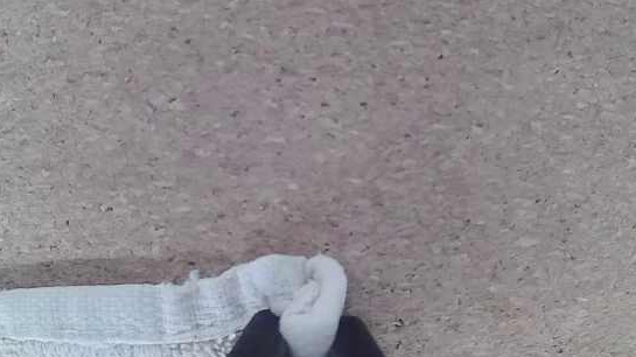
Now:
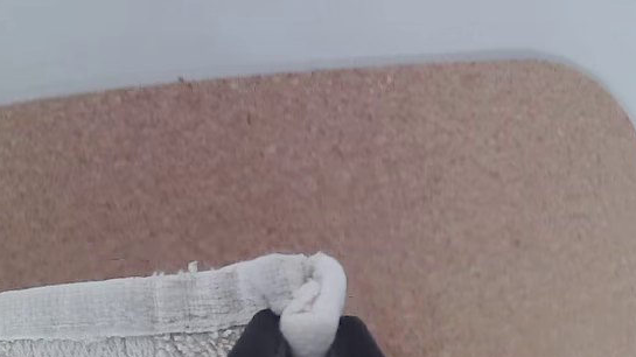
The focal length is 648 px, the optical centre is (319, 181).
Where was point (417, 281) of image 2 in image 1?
[543, 173]
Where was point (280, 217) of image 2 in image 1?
[300, 43]
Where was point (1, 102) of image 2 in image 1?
out of view
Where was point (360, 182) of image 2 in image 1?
out of view
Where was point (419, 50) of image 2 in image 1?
out of view
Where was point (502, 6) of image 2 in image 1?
out of view
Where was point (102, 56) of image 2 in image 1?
out of view
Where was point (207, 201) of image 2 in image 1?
[166, 15]
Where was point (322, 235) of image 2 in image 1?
[378, 78]
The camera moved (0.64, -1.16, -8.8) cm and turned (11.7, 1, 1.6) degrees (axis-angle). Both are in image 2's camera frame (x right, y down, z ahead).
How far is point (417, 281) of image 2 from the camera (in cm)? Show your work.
Match in image 1: (543, 173)
Lens distortion: too large to triangulate
Depth ~ 18.7 cm
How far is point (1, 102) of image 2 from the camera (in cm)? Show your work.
Match in image 1: out of view, so can't triangulate
Depth ~ 19.3 cm
